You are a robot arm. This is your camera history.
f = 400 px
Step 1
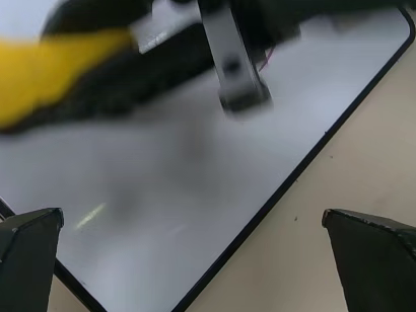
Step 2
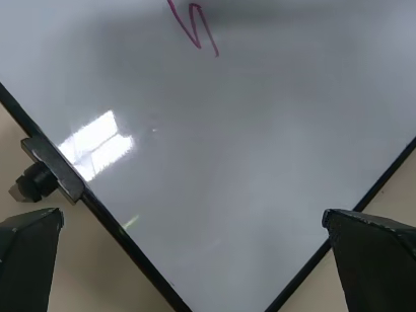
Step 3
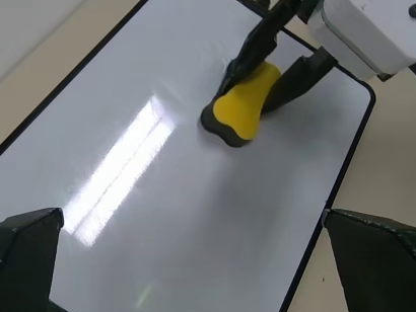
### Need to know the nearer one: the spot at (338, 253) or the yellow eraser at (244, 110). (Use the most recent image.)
spot at (338, 253)

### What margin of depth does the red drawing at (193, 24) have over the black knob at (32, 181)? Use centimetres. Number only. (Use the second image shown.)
4

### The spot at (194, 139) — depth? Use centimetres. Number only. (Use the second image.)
18

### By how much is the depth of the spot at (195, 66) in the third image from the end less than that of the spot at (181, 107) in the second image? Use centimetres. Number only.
3

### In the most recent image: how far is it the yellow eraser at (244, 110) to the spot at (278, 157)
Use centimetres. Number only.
4

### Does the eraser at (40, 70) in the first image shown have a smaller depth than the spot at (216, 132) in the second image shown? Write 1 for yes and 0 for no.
1

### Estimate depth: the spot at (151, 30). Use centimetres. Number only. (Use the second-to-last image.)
19

